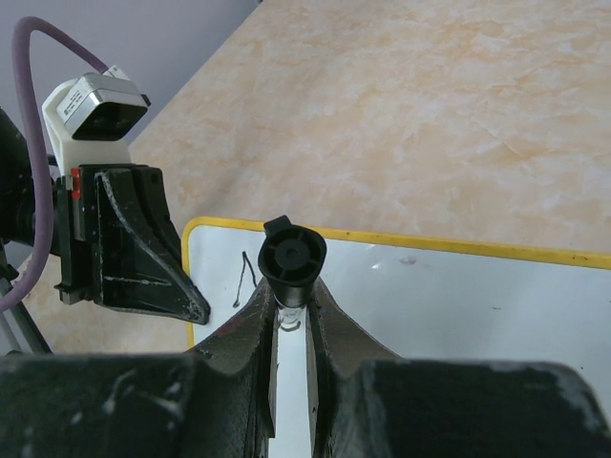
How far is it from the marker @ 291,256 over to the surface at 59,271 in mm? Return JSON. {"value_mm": 576}
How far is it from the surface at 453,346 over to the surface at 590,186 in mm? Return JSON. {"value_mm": 235}
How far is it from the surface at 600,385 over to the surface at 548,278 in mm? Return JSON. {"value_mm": 47}
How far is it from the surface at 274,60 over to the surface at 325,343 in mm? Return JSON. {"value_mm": 601}
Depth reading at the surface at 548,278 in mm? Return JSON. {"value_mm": 158}
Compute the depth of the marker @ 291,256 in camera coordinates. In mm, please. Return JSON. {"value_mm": 85}
